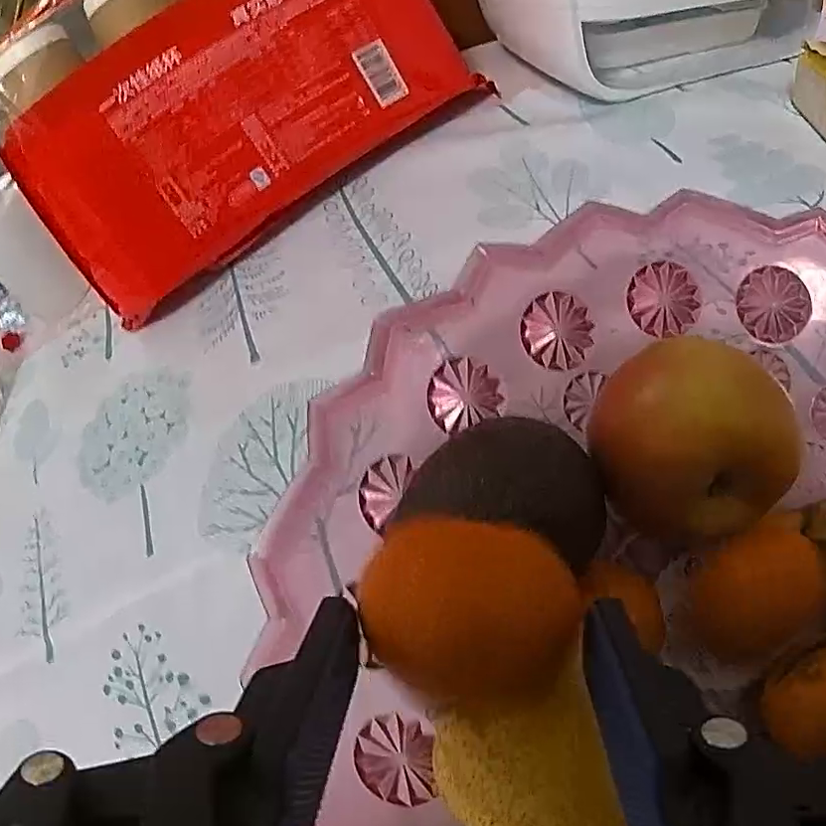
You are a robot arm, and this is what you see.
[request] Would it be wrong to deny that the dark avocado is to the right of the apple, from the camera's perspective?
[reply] no
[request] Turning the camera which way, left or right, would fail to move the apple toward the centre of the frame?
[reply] left
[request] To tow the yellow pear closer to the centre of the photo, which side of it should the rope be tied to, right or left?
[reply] left
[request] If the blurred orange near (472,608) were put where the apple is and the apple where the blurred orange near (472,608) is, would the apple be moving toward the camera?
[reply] yes
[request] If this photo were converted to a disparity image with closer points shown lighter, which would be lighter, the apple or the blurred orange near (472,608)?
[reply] the blurred orange
